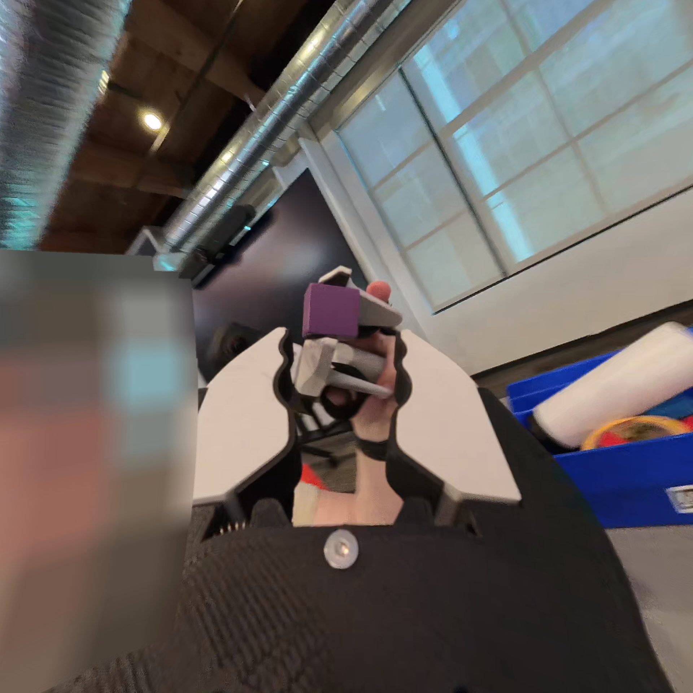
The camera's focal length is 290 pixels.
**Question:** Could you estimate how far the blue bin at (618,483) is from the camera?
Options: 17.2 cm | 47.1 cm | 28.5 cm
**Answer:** 28.5 cm

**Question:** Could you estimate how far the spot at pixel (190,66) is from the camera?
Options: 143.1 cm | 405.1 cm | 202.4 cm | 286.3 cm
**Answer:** 202.4 cm

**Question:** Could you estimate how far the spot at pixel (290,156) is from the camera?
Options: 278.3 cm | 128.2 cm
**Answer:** 278.3 cm

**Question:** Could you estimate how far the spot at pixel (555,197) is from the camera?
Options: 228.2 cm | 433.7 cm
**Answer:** 228.2 cm

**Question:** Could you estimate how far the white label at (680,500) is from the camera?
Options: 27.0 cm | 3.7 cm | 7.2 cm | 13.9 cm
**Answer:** 27.0 cm

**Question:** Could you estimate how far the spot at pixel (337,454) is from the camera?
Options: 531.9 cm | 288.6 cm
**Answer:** 288.6 cm

